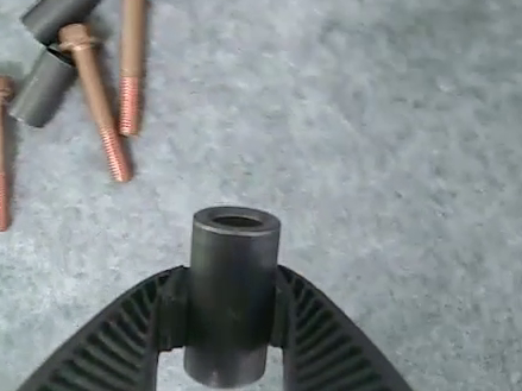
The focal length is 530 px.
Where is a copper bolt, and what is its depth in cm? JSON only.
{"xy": [76, 39], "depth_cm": 24.0}
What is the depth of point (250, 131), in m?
0.252
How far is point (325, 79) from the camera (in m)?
0.246
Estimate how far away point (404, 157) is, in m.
0.245
